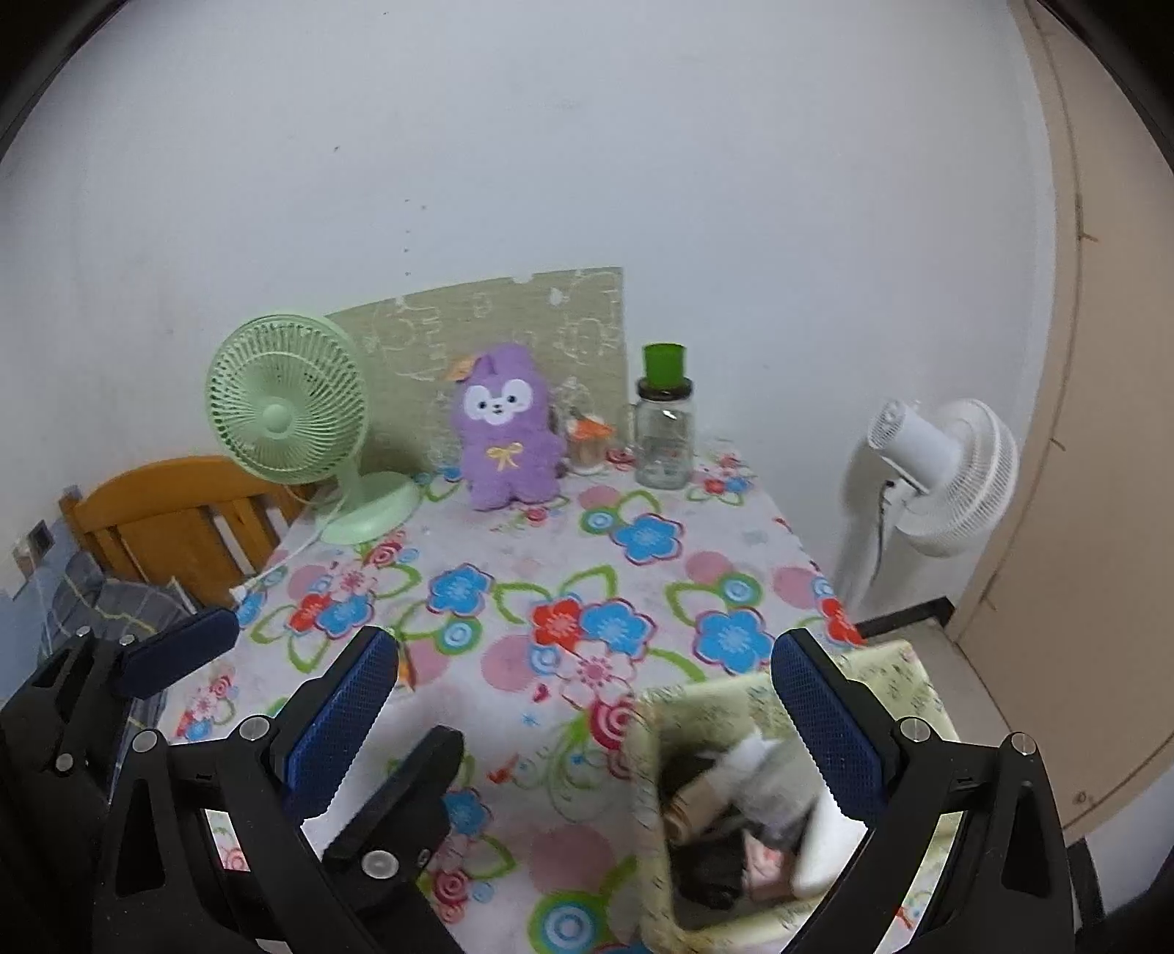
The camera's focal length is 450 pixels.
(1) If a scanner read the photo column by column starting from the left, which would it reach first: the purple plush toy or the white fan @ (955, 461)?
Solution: The purple plush toy.
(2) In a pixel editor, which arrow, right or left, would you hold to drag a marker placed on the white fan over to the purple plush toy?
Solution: Left.
